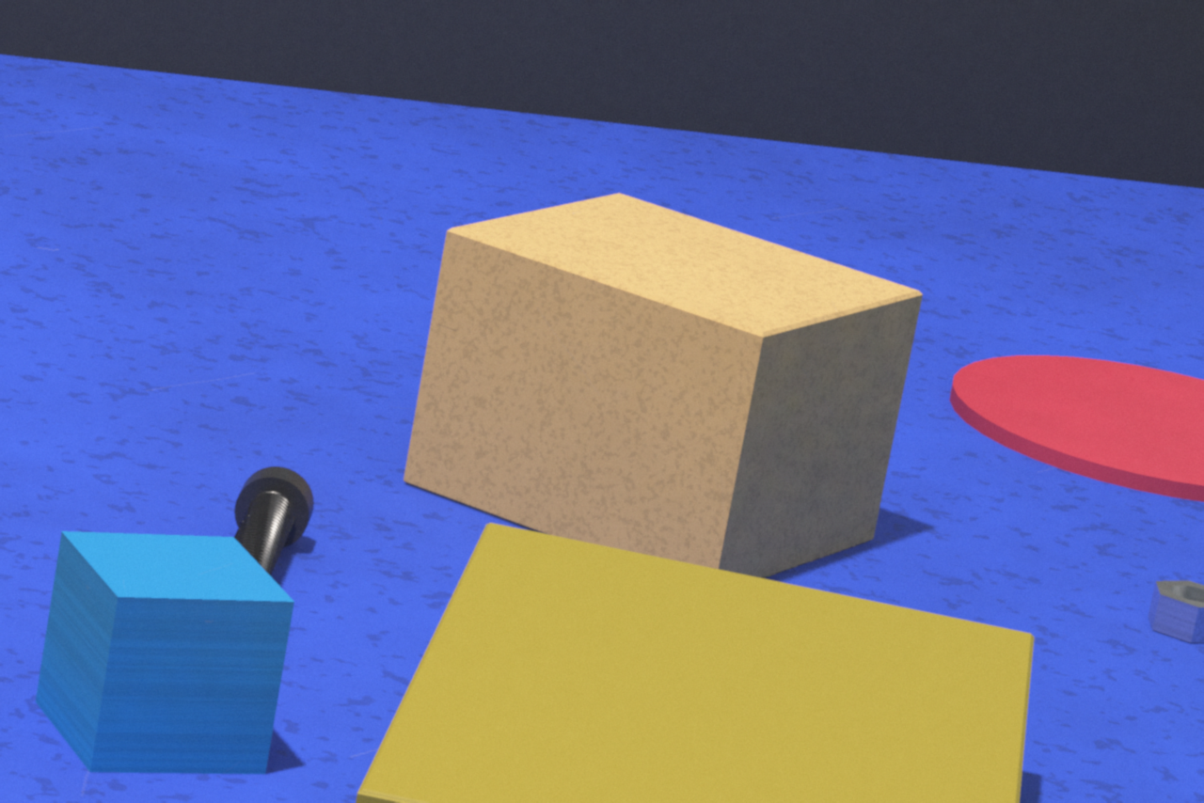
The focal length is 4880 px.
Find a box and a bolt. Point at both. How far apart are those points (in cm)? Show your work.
Box: at (660, 385), depth ~ 102.6 cm
Bolt: at (272, 513), depth ~ 98.9 cm
Offset across the image ~ 8.3 cm
Depth offset = 102.6 - 98.9 = 3.7 cm
Distance = sqrt(offset across the image**2 + depth offset**2) = sqrt(8.3**2 + 3.7**2) = 9.1 cm
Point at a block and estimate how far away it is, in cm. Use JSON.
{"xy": [164, 653], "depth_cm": 86.7}
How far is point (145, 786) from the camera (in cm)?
86.8
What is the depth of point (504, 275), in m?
1.043
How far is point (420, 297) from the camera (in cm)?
121.5
